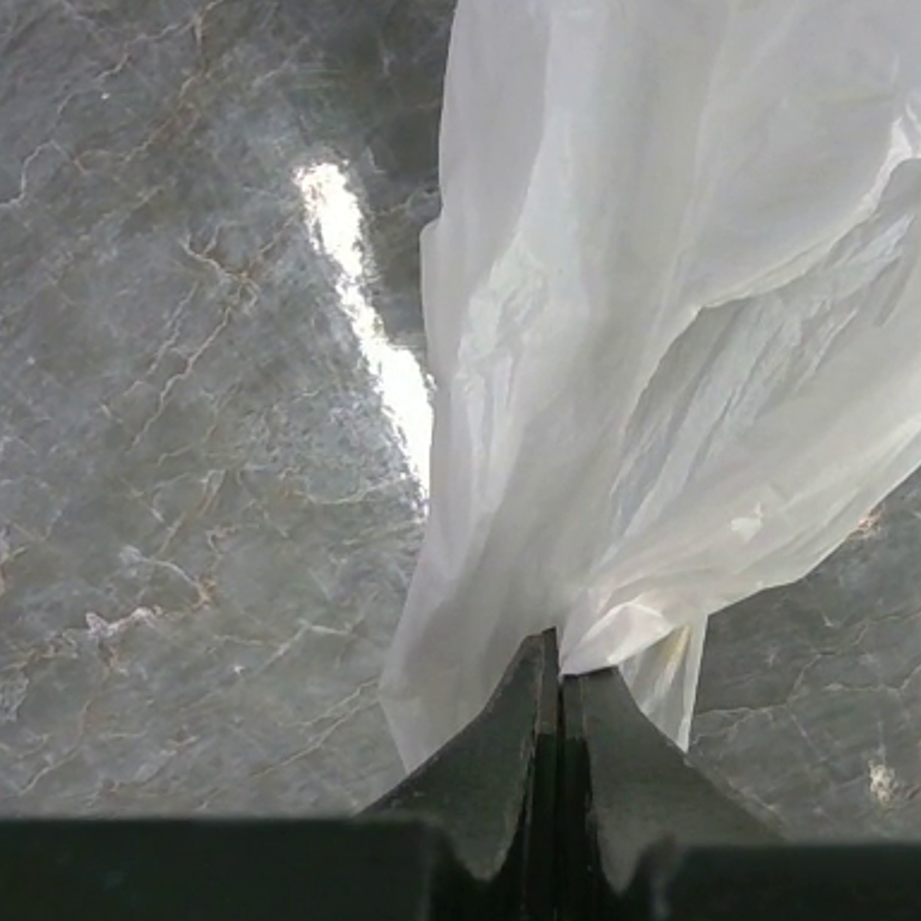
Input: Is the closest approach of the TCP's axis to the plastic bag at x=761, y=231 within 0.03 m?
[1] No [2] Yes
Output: [1] No
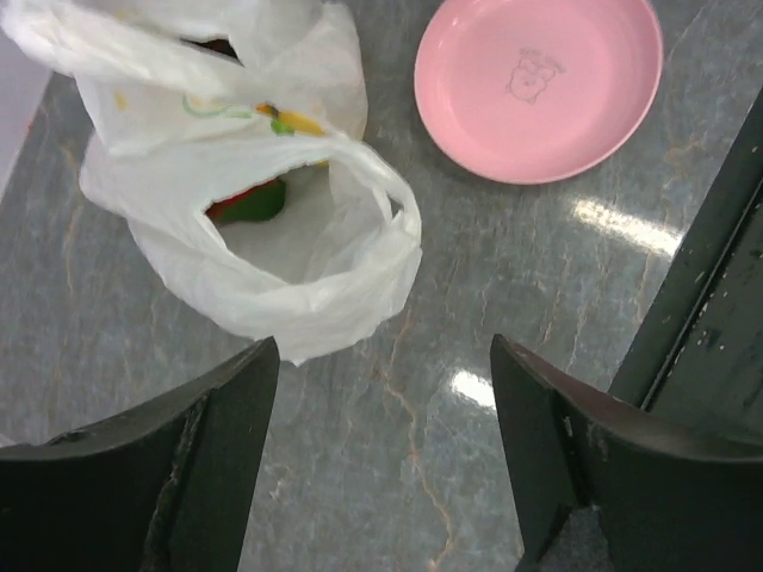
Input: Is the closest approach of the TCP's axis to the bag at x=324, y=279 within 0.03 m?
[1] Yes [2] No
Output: [2] No
